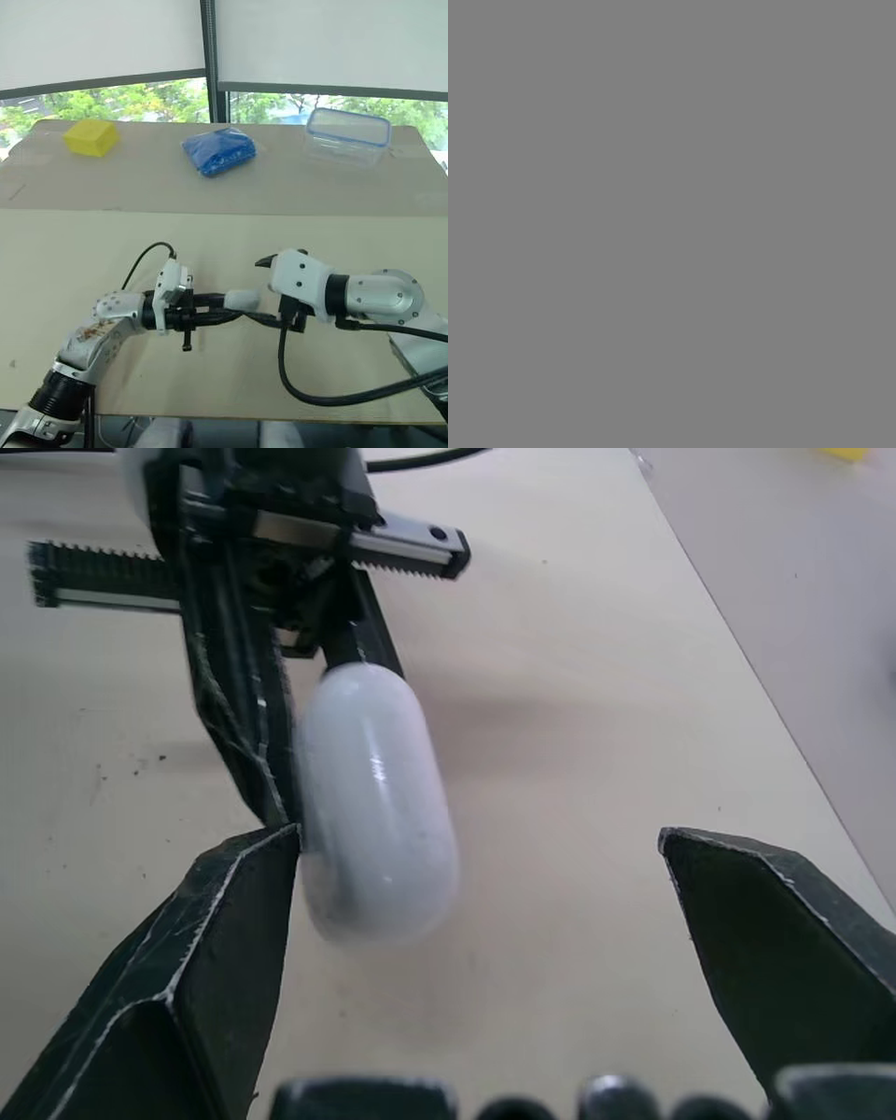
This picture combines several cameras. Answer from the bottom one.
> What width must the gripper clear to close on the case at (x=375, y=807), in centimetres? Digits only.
2.5
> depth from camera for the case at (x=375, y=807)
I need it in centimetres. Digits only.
9.1
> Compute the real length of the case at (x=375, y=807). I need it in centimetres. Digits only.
4.8
